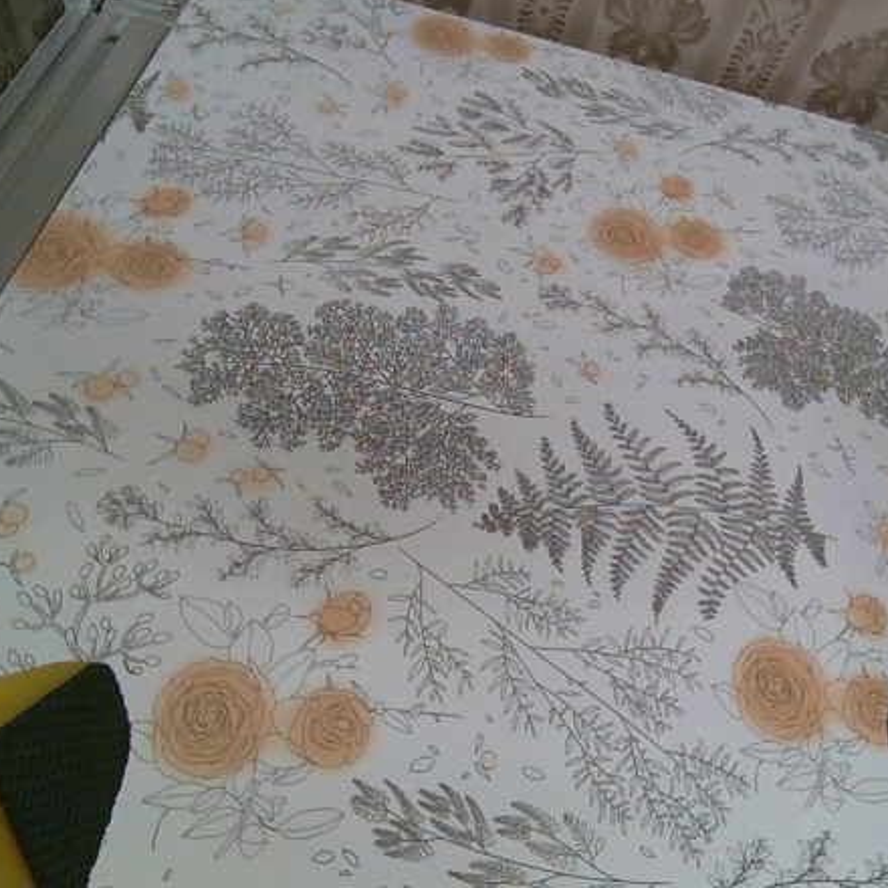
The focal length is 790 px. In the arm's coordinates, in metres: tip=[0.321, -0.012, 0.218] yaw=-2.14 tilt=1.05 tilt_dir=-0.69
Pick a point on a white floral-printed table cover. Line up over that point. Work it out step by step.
White floral-printed table cover: at (505, 428)
Where the gripper would land: (381, 837)
Gap right in the picture ~ 0.043 m
Gap up in the picture ~ 0.161 m
Picture right, in the arm's axes = (cos(yaw), sin(yaw)) = (cos(-2.14), sin(-2.14)) = (-0.539, -0.842)
Picture up, in the arm's axes = (-sin(yaw), cos(yaw)) = (0.842, -0.539)
Move = gap right * picture right + gap up * picture up = 0.043 * (-0.539, -0.842) + 0.161 * (0.842, -0.539) = (0.112, -0.123) m
Target = tip + move = (0.321, -0.012) + (0.112, -0.123) = (0.433, -0.135) m
Length of the move = sqrt(0.112**2 + (-0.123)**2) = 0.166 m
Lined up already (within 0.02 m)? 0.166 >= 0.02, so no
